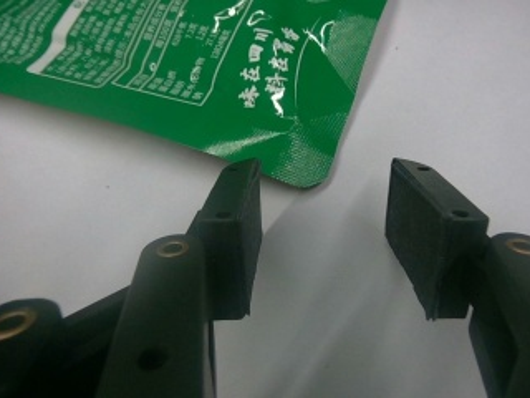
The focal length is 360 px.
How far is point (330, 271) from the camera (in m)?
0.107
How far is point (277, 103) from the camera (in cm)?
12.6
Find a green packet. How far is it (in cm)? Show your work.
Position in the image: (227, 75)
Endpoints: (7, 93), (353, 93)
Apparent span = 353 - 7 = 346 px
Physical span: about 12.9 cm
Distance from the camera = focal length * physical span / apparent span = 360 * 12.9 / 346 = 13.4 cm
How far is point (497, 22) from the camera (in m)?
0.154
